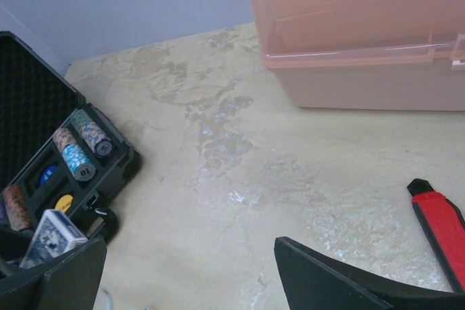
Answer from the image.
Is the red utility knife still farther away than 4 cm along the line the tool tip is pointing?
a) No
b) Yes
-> b)
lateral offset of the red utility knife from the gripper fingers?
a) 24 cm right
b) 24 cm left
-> a)
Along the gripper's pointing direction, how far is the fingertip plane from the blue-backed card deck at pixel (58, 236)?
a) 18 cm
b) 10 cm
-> b)
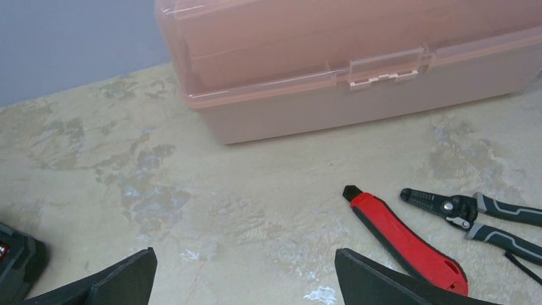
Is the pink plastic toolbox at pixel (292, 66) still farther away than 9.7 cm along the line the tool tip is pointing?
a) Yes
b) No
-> a)
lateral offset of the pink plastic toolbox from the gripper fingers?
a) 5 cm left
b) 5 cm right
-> b)
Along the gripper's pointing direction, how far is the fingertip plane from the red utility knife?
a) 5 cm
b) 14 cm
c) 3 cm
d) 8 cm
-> d)
